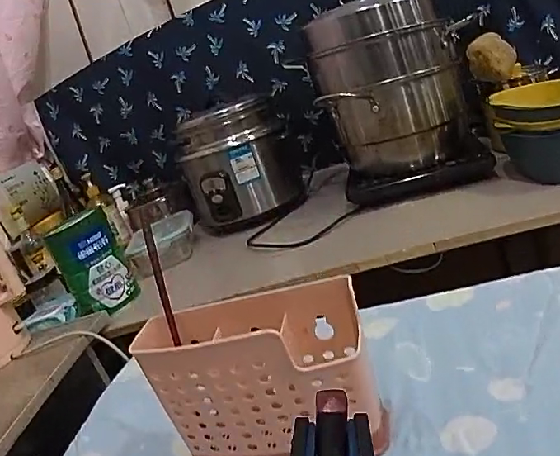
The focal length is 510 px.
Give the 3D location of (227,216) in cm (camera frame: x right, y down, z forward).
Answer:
(-11.1, -2.6, 107.7)

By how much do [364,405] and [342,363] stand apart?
0.165 feet

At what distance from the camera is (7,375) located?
76.0 centimetres

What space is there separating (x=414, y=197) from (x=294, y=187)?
0.957 ft

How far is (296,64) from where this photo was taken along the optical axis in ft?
4.060

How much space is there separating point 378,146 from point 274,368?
0.622 meters

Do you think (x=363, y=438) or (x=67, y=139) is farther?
(x=67, y=139)

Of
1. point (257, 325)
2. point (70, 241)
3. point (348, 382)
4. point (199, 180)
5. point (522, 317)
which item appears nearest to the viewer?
point (348, 382)

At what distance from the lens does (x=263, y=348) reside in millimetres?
370

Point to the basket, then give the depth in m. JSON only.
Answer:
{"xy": [256, 381], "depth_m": 0.385}

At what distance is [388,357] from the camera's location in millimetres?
524

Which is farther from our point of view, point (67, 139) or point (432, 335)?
point (67, 139)

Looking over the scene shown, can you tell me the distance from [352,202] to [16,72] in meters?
1.016

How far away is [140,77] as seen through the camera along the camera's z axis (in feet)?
4.305

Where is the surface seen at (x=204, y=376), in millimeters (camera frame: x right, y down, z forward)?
(-62, 116, 393)

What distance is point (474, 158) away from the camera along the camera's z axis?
88.9cm

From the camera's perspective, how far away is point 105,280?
90.2 centimetres

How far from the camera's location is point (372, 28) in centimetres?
82.5
